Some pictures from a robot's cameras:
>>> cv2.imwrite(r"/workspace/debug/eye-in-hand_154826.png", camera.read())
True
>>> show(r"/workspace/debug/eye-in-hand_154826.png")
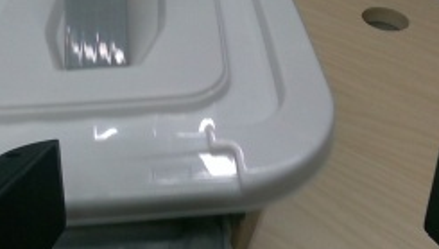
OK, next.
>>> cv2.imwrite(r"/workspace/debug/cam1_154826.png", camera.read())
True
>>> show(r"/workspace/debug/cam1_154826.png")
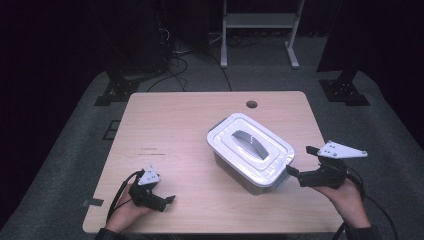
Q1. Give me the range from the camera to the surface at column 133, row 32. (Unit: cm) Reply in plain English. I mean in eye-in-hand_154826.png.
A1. Approximately 17.3 centimeters.

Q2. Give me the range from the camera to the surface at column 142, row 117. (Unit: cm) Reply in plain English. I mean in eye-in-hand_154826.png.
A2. The camera is 14.4 centimeters from the surface at column 142, row 117.

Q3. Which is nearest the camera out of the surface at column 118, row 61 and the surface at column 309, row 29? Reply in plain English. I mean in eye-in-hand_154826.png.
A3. The surface at column 118, row 61.

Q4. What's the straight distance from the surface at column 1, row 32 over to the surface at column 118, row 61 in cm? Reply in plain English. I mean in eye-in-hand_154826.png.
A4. Close to 6.2 centimeters.

